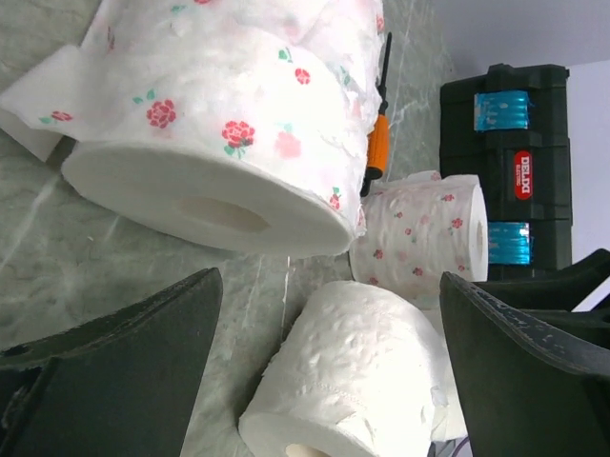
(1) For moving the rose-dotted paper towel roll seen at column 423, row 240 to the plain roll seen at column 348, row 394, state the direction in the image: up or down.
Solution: down
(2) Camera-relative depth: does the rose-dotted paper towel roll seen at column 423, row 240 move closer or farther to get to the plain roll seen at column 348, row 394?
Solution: closer
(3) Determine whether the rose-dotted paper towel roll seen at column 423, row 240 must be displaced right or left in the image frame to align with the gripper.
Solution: left
